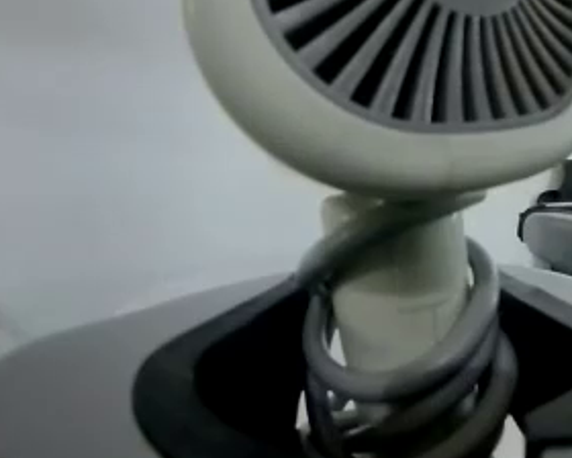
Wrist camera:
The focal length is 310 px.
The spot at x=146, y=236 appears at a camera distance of 928 millimeters.
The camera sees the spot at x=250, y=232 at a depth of 950 millimeters.
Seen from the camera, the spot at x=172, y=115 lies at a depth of 874 millimeters.
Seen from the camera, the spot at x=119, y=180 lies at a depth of 898 millimeters.
